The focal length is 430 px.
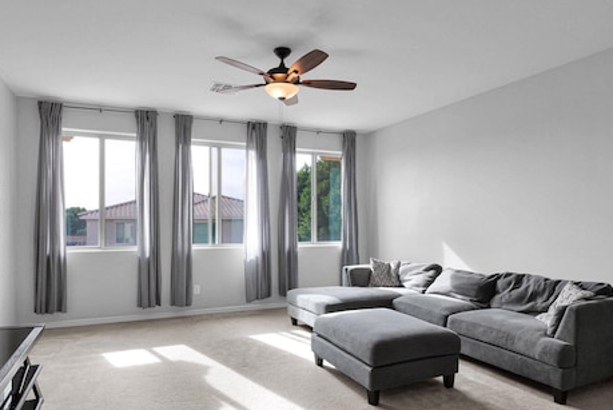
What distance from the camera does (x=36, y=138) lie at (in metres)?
5.20

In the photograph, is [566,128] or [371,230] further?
[371,230]

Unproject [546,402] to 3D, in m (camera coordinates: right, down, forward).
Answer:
(1.74, 1.43, 3.04)

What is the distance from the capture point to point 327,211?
279 inches

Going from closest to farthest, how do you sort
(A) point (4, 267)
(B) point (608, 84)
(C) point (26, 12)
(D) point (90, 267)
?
1. (C) point (26, 12)
2. (B) point (608, 84)
3. (A) point (4, 267)
4. (D) point (90, 267)

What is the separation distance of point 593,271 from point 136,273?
5.15m

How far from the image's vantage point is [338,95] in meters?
5.09

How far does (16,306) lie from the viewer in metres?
4.99

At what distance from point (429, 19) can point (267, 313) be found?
428 centimetres

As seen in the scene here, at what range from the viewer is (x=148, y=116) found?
564 centimetres

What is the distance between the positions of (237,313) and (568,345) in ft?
13.6

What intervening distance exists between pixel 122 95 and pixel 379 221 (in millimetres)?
4124

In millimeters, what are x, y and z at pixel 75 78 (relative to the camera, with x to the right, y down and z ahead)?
(-2375, -1299, 4404)

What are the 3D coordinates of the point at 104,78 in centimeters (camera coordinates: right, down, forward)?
(-207, -130, 441)

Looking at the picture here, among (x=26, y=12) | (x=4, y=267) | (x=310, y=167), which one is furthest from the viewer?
(x=310, y=167)

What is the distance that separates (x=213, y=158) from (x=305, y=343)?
3.09 meters

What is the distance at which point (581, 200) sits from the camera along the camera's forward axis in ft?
12.9

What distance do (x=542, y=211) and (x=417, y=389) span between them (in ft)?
7.47

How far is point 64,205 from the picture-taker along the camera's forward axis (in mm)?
5300

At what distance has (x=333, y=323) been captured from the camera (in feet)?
11.9

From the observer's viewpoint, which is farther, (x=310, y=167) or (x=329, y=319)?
(x=310, y=167)

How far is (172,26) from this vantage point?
129 inches
